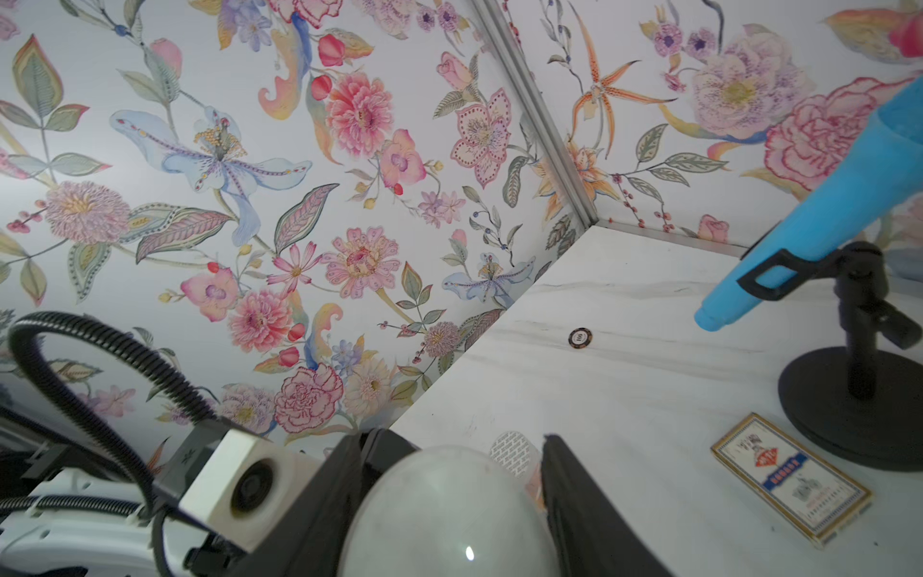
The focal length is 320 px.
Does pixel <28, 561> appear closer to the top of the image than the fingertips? no
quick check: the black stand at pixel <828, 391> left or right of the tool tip right
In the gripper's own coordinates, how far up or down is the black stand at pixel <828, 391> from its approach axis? 0.15 m down
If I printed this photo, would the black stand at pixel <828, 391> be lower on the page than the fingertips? no
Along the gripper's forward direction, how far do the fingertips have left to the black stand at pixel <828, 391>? 0.18 m
